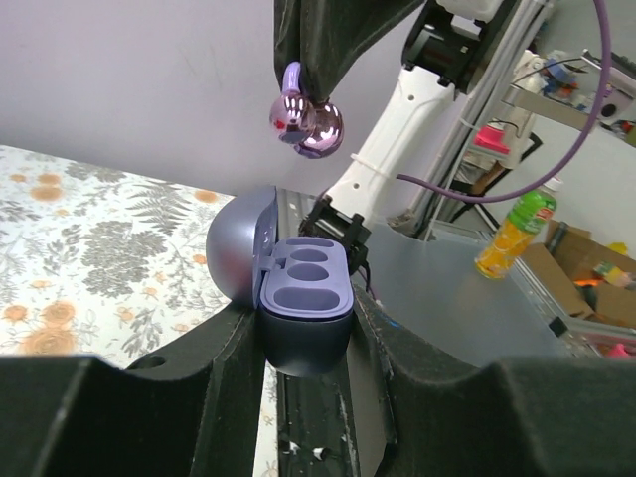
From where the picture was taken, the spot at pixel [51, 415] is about 0.031 m away.
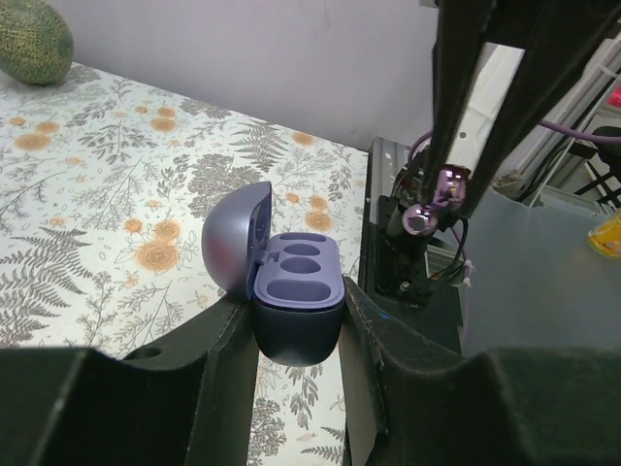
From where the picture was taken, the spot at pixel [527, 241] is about 0.636 m away.
